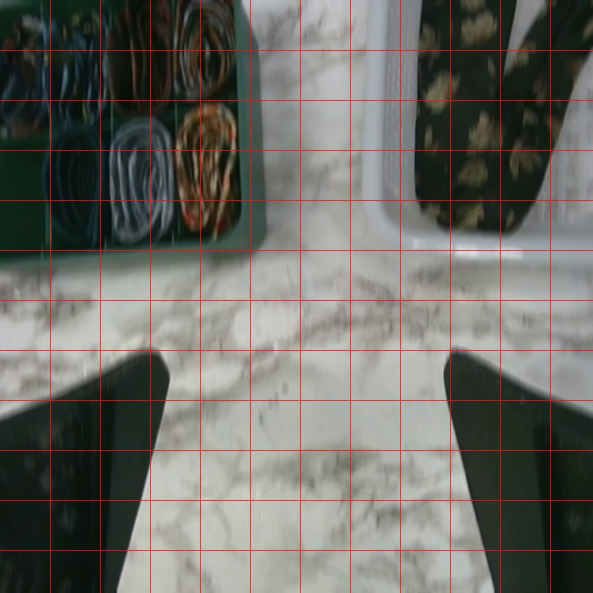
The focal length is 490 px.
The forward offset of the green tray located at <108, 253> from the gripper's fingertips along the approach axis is 7.7 inches.
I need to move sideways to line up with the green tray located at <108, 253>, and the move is 6.4 inches left.
